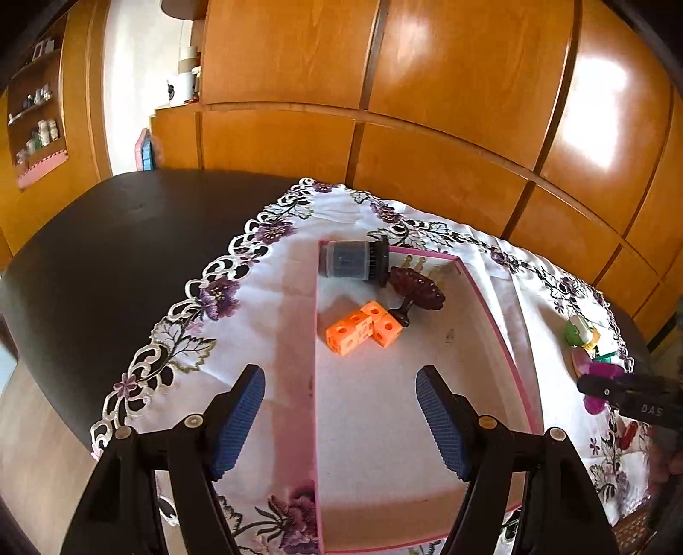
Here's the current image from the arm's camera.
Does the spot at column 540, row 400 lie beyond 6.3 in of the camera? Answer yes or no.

Yes.

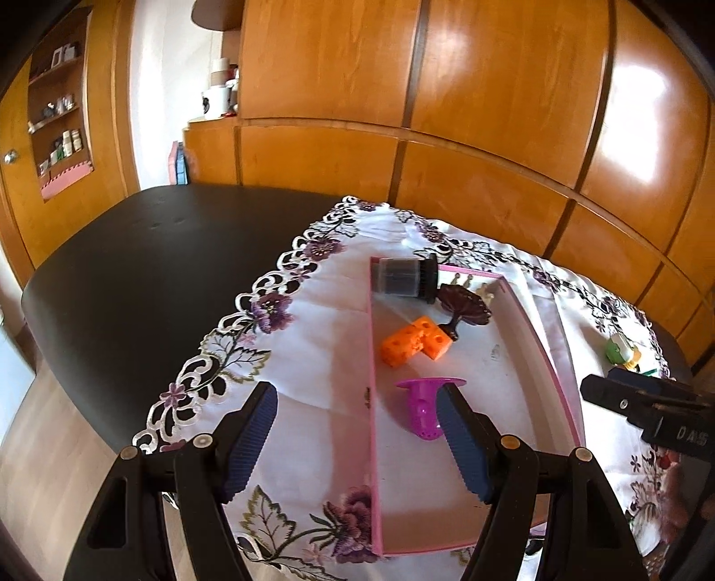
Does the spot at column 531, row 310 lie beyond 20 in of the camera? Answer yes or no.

No.

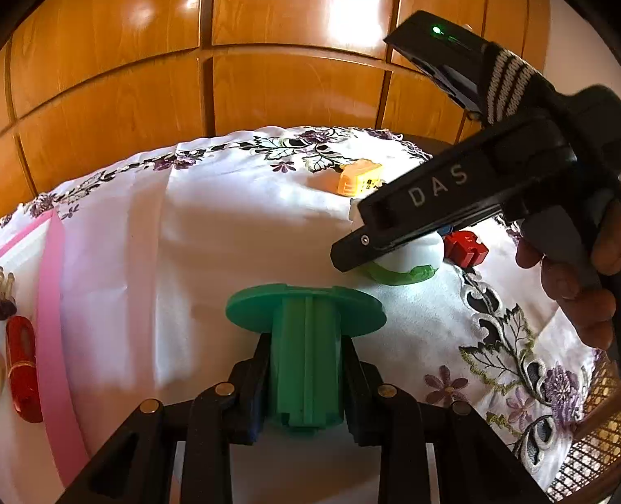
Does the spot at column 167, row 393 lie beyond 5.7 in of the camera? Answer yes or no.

No.

